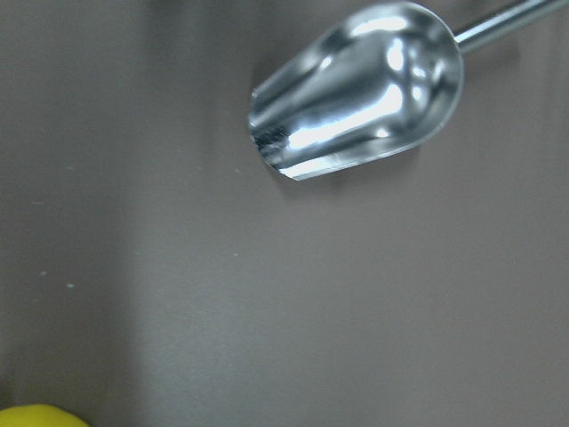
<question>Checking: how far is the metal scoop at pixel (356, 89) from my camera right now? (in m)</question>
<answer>0.290 m.</answer>
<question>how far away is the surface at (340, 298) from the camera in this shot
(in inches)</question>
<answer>13.0 in.</answer>
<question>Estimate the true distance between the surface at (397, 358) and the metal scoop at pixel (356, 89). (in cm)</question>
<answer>22.2 cm.</answer>
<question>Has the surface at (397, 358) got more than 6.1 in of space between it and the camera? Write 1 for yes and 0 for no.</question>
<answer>1</answer>
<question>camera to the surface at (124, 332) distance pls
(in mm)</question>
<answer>304 mm.</answer>
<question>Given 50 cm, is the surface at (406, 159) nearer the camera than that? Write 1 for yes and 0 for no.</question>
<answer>1</answer>
